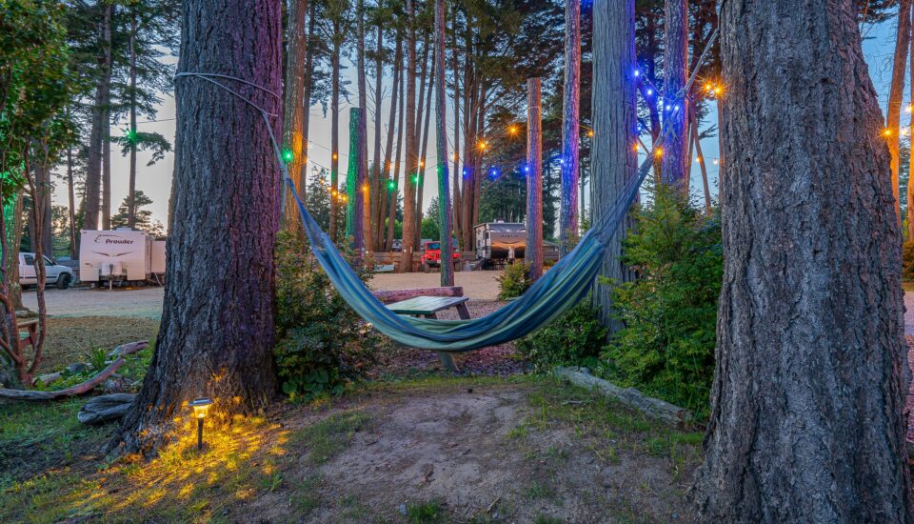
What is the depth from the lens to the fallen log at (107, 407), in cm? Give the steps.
Opposite edges: (77, 414), (134, 401)
True size across the line of sight ≈ 32.1 cm
Size in the image = √((134 − 77)² + (414 − 401)²) = 58 px
Focal length ≈ 450 px
Depth = focal length × true size ÷ size in the image = 450 × 32.1 ÷ 58 = 249.1 cm
